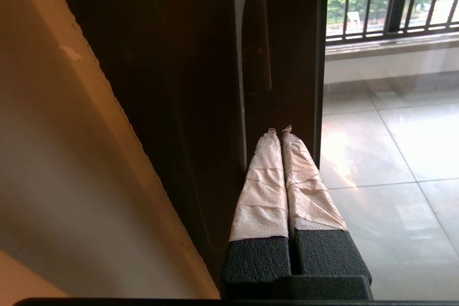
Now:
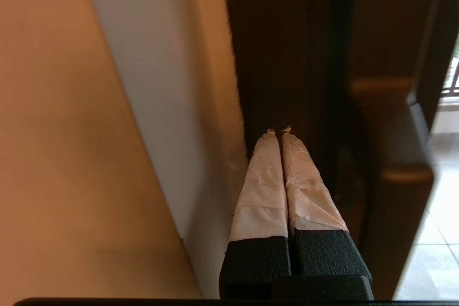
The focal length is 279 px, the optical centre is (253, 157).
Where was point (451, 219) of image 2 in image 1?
[422, 158]
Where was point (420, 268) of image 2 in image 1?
[391, 205]
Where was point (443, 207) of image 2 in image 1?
[415, 147]
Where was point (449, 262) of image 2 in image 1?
[417, 197]
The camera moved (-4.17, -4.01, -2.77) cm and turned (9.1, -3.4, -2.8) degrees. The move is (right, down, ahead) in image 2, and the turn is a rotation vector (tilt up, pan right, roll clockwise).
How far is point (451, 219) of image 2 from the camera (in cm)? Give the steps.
In image 1: (422, 158)
Lens distortion: small
With the camera's turn undone = (422, 158) rotated by (-9.1, 3.4, 2.8) degrees = (447, 213)
Parallax in y = 213 - 219 = -6 px, too small to triangulate
Depth ~ 139.2 cm
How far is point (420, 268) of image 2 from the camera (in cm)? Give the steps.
In image 1: (391, 205)
Lens distortion: small
With the camera's turn undone = (391, 205) rotated by (-9.1, 3.4, 2.8) degrees = (415, 263)
Parallax in x = 415 - 420 = -5 px, too small to triangulate
Depth ~ 120.6 cm
